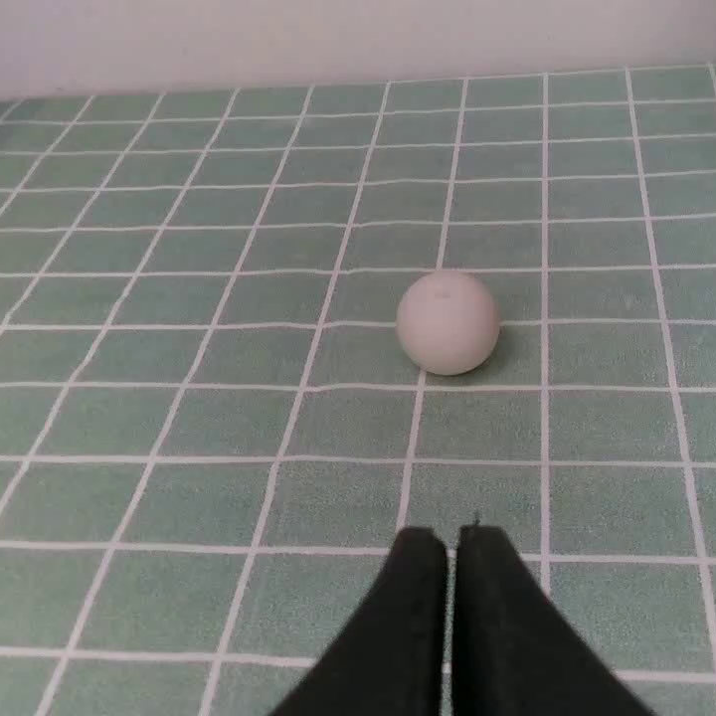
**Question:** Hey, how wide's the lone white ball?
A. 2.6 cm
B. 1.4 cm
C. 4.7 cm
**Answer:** C. 4.7 cm

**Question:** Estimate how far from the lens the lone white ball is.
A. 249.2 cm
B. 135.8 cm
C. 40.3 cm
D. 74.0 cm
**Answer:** C. 40.3 cm

